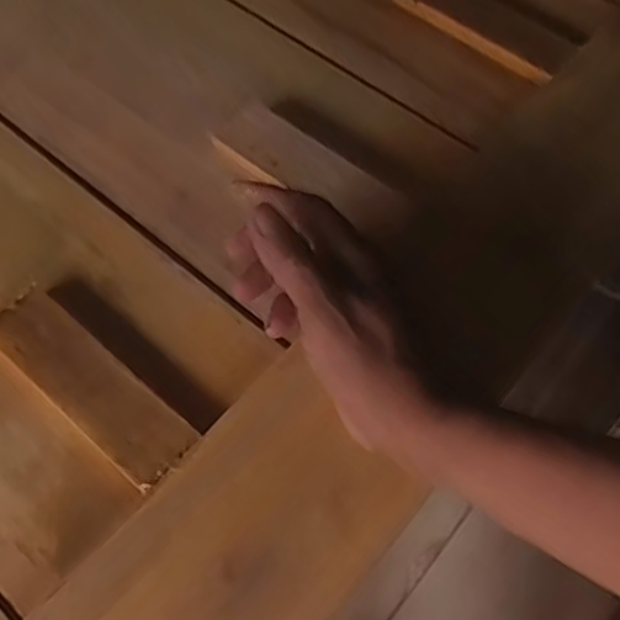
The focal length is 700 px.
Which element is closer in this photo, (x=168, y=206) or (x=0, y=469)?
(x=0, y=469)

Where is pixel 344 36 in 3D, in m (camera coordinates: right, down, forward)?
(0.028, -0.222, 0.571)

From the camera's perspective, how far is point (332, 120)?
0.54 meters

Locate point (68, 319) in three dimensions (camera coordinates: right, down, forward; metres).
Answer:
(-0.149, 0.006, 0.431)

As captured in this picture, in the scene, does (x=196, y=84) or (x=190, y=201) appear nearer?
(x=190, y=201)

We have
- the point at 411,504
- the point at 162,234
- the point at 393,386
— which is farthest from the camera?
the point at 162,234

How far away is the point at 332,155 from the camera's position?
0.49 m

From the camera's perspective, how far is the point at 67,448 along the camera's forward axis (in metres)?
0.41

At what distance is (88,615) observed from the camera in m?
0.35

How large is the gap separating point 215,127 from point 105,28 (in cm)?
14.4

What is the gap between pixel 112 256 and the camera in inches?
18.31

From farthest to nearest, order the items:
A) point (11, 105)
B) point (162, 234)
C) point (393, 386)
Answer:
point (11, 105) → point (162, 234) → point (393, 386)

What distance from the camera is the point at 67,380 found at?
409 millimetres

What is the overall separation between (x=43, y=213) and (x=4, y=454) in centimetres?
17.1

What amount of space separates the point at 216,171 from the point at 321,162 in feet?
0.24

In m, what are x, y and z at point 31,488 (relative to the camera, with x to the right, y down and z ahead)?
(-0.157, 0.101, 0.392)

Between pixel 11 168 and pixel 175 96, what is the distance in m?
0.13

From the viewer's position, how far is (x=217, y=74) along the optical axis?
1.791 feet

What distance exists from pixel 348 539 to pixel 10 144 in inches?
14.53

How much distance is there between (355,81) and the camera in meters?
0.55

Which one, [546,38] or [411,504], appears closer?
[411,504]

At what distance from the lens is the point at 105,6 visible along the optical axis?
22.89 inches

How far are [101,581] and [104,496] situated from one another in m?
0.05
